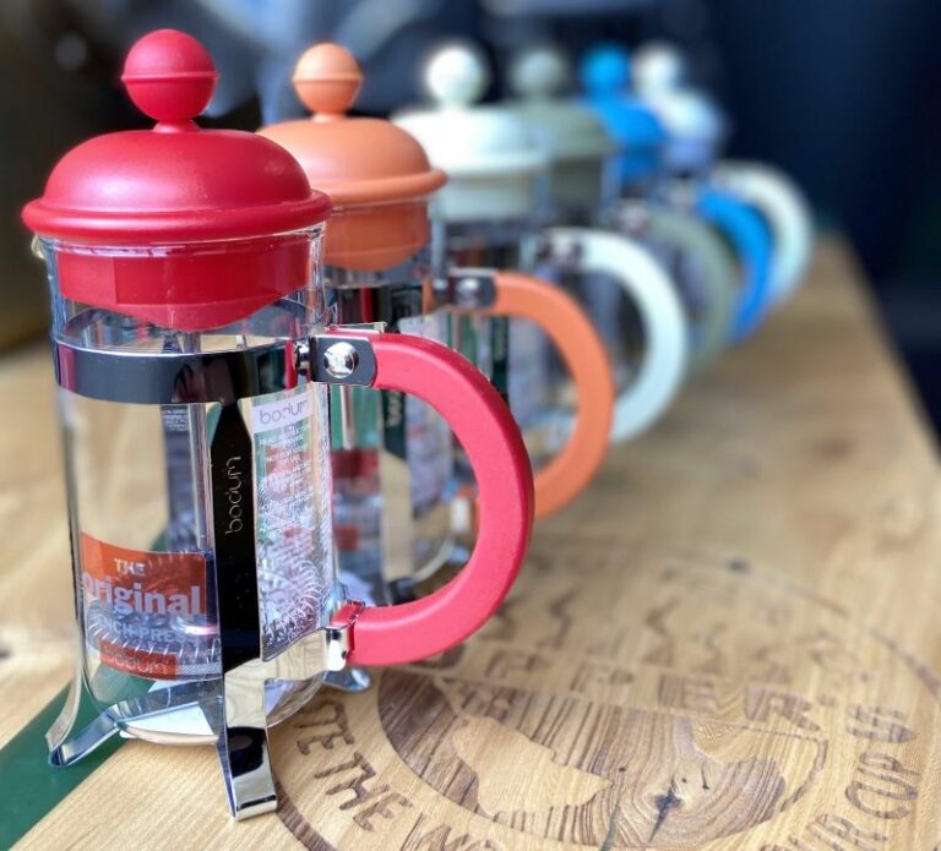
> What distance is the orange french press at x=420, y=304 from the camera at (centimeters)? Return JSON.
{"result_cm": 54.3}
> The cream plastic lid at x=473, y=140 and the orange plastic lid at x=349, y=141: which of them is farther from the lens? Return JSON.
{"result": "cream plastic lid"}
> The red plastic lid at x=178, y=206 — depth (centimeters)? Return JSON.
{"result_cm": 43.0}
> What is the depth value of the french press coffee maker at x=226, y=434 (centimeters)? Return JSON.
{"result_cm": 45.6}
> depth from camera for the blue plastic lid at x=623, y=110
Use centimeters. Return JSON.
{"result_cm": 81.3}
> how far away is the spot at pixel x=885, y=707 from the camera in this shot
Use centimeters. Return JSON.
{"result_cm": 52.5}
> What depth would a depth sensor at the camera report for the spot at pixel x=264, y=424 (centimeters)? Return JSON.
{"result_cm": 46.1}
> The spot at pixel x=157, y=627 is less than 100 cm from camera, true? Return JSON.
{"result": true}
